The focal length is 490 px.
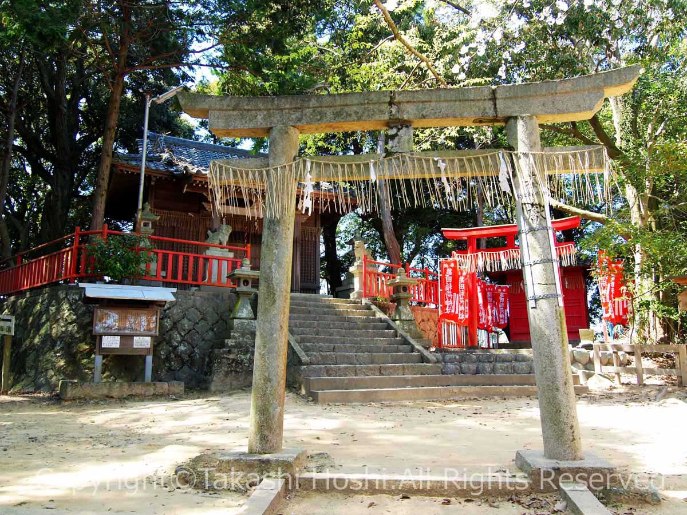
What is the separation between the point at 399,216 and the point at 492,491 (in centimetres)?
1926

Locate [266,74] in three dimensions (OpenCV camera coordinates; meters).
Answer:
(-1.74, -4.13, 11.13)

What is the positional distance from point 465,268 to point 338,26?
9.46 meters

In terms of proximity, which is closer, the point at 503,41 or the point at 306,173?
the point at 306,173

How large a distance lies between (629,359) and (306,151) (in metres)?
12.6

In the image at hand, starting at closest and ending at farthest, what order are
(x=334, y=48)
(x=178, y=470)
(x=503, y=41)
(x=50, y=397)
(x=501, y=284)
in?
(x=178, y=470), (x=50, y=397), (x=503, y=41), (x=334, y=48), (x=501, y=284)

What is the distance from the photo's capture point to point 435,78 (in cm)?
1195

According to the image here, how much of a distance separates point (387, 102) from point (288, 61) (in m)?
7.77

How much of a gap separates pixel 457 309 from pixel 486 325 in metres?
3.01

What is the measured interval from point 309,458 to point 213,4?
31.9 feet

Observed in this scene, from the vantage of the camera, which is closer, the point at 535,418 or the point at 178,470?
the point at 178,470

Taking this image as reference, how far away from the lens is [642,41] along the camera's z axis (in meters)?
10.9

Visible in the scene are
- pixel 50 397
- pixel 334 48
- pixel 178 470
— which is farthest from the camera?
pixel 334 48

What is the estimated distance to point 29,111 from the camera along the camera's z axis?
57.7 ft

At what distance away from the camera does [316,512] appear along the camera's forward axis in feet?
11.5

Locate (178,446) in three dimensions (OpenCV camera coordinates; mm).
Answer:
(-1748, 2002, 5219)

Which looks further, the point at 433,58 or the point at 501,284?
the point at 501,284

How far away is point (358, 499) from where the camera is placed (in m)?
3.76

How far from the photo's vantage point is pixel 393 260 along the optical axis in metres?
18.2

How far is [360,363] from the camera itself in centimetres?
953

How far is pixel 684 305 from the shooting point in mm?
9016

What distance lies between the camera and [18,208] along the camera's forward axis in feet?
62.0

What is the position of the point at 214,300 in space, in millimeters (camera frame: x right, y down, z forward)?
(-2757, 911, 10531)
